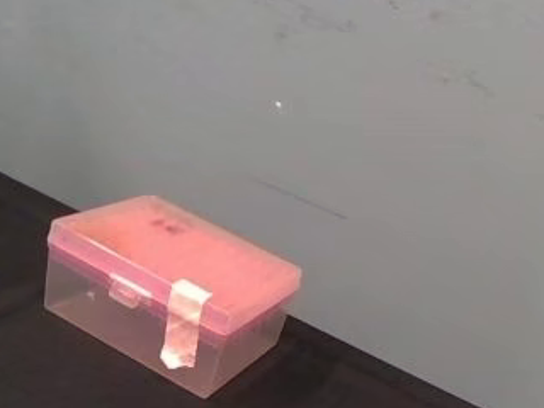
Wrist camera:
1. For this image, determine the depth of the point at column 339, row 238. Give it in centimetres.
73.3 cm
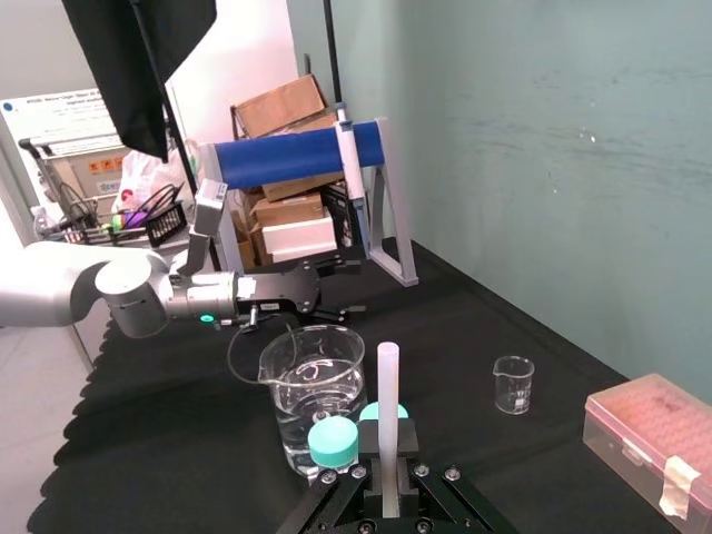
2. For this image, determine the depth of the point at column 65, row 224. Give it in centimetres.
138.2 cm
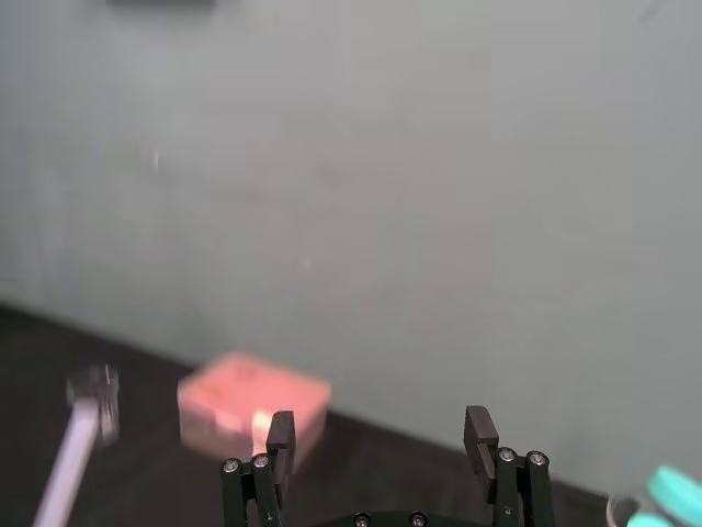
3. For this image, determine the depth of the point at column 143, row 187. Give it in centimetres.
82.9 cm
